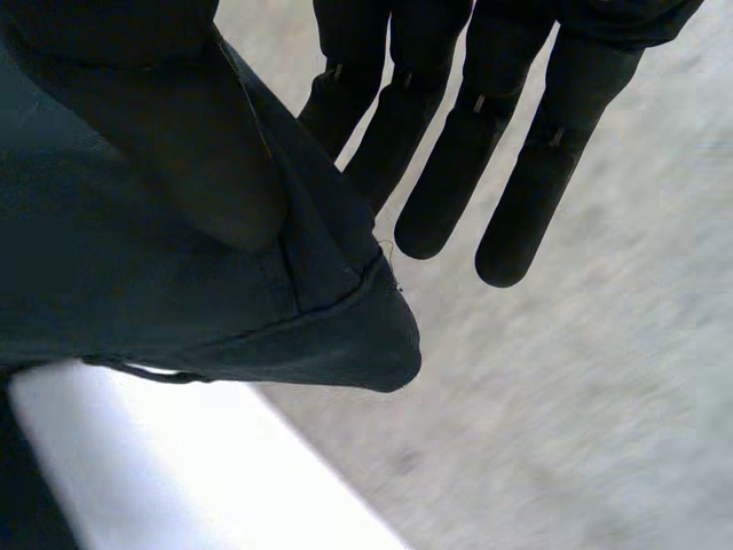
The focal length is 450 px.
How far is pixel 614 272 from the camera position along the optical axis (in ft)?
1.48

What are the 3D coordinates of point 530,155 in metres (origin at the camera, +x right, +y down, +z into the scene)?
(0.044, -0.031, 0.119)

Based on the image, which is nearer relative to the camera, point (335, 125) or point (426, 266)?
point (335, 125)

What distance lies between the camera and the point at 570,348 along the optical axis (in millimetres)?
456

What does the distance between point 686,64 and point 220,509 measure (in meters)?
0.61

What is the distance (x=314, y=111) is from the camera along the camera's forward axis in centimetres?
13.4

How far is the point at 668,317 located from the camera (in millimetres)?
429

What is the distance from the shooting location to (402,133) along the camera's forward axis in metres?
0.14

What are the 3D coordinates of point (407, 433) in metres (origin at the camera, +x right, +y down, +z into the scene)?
(0.050, 0.182, 0.506)

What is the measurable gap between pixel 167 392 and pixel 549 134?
0.45 m

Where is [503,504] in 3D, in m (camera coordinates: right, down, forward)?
(0.145, 0.241, 0.462)

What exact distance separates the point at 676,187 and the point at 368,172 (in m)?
0.43

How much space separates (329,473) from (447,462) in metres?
0.14

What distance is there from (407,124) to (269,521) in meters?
0.39

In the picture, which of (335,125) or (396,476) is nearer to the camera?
(335,125)

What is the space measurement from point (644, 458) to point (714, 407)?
3.06 inches

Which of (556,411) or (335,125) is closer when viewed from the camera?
(335,125)

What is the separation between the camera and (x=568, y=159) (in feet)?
0.38

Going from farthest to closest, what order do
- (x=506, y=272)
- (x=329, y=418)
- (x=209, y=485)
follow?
(x=329, y=418), (x=209, y=485), (x=506, y=272)

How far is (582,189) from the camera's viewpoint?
468 mm

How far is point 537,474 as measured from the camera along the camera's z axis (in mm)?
454

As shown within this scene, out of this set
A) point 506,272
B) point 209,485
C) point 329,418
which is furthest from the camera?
point 329,418

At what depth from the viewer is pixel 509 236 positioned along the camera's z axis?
0.396 feet
